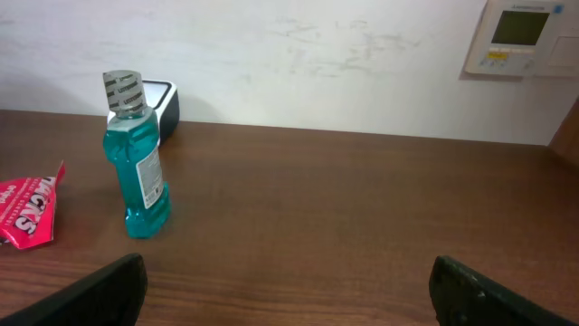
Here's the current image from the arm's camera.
(1) Do we move right or left to line up with the bottle?
Solution: Left
(2) In which direction and by how much should the end effector translate sideways to align with the packet?
Solution: 301 millimetres to the left
(3) Distance the end effector must still advance to come level with the bottle?
Solution: 184 millimetres
(4) How far must I push the gripper forward so the fingertips line up with the packet?
Solution: 216 millimetres
